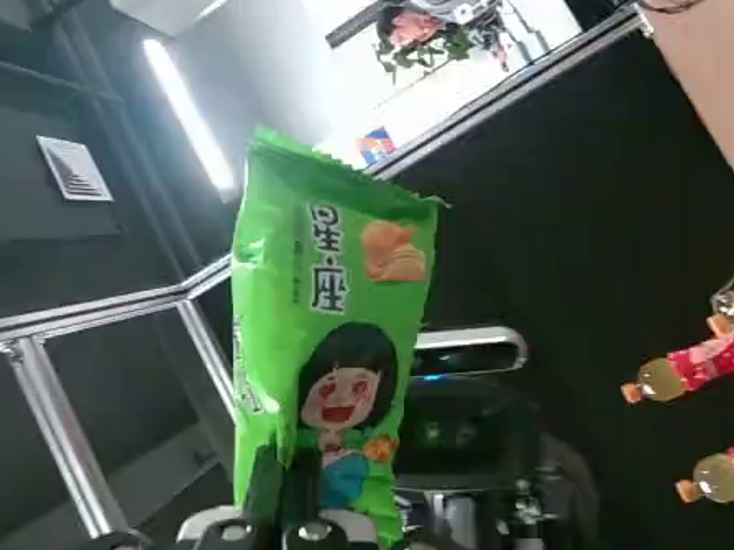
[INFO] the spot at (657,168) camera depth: 123.3 cm.
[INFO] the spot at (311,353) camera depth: 14.3 cm.
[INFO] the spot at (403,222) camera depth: 15.1 cm.
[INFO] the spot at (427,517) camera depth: 27.3 cm.
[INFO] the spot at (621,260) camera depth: 125.9 cm.
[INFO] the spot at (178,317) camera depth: 153.1 cm.
